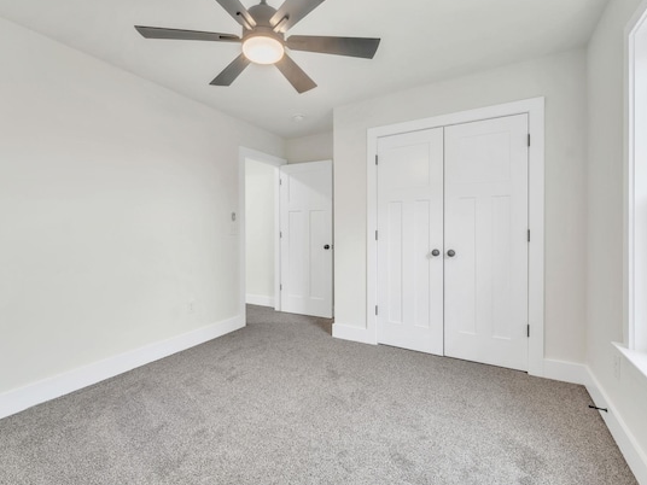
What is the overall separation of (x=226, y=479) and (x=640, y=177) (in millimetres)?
2385

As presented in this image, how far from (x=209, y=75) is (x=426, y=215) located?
2.23m

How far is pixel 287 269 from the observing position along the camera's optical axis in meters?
4.42

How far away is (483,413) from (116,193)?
9.98 ft

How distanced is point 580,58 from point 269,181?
3.60 meters

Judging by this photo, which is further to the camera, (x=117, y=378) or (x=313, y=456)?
(x=117, y=378)

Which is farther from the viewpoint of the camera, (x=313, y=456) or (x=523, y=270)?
(x=523, y=270)

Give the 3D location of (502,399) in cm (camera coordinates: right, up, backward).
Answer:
(117, -104, -216)

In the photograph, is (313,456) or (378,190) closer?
(313,456)

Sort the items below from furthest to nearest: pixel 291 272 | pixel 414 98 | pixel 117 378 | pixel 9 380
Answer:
pixel 291 272, pixel 414 98, pixel 117 378, pixel 9 380

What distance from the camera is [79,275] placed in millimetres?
2222

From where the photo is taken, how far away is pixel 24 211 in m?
1.93

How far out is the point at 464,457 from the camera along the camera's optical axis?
5.27 ft

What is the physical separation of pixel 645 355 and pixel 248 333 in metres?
3.06

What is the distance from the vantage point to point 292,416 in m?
1.91

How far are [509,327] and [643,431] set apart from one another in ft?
3.89

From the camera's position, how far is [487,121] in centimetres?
266

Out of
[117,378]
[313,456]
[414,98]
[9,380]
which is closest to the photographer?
[313,456]

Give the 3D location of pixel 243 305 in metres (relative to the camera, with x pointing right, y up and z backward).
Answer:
(-0.96, -0.75, -3.70)

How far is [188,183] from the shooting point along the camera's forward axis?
3046mm

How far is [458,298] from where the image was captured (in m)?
2.81

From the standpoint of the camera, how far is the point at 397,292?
10.1ft

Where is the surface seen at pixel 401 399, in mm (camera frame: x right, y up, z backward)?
(508, -1045, -2140)
